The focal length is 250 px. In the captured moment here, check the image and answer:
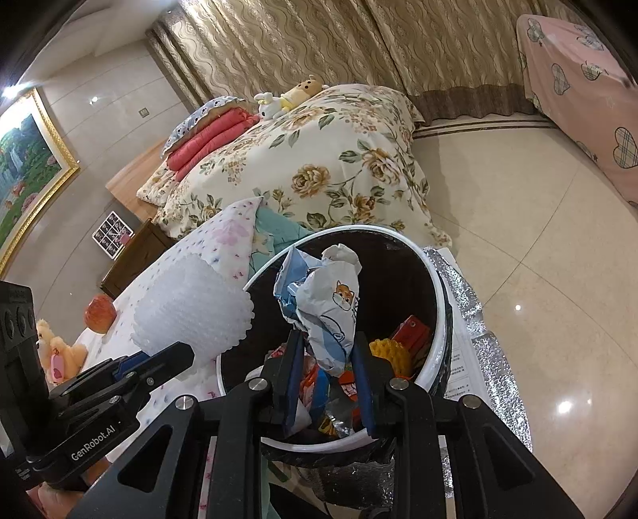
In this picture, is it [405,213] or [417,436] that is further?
[405,213]

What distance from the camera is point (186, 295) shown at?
12.7 centimetres

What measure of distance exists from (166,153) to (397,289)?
5.140 feet

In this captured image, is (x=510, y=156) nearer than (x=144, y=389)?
No

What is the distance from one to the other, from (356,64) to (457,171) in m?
1.09

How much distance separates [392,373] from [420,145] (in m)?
1.50

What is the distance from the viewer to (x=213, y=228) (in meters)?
0.36

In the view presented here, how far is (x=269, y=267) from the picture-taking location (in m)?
0.26

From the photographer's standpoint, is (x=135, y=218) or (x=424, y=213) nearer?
(x=424, y=213)

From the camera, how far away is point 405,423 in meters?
0.06

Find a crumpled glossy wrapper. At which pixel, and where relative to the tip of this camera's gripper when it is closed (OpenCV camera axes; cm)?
[329, 307], offset (0.1, -2.3, -2.7)

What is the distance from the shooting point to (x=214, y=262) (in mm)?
284

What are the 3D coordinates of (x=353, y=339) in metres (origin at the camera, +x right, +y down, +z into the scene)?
(0.014, 0.030, 0.109)

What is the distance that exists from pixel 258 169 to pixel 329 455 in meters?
0.94

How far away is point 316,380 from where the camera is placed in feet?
0.58

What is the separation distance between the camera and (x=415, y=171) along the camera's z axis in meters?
0.76

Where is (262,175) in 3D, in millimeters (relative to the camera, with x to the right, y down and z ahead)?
(-238, -378, 869)

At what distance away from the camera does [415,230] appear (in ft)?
2.46
